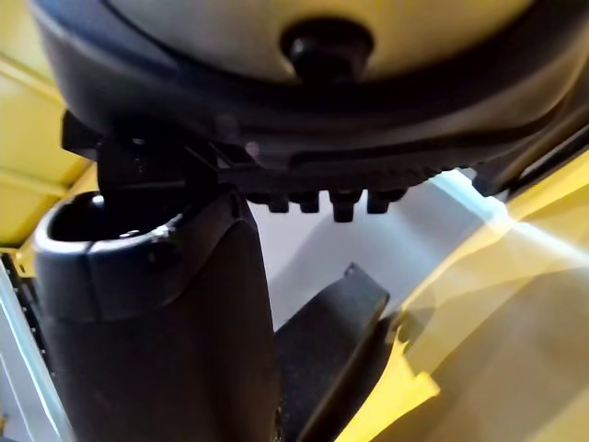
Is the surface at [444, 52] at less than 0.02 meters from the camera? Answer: No
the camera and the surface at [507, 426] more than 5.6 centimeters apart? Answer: Yes
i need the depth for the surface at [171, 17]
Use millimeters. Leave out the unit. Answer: 44
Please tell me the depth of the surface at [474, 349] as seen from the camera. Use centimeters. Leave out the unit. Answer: 10
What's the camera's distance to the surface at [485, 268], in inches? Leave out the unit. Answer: 5
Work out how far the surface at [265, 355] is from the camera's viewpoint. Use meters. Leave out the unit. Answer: 0.08
